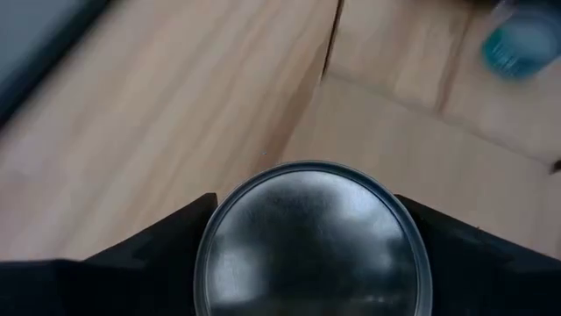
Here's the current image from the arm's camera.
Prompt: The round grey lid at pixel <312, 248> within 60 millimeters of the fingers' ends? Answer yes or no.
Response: Yes

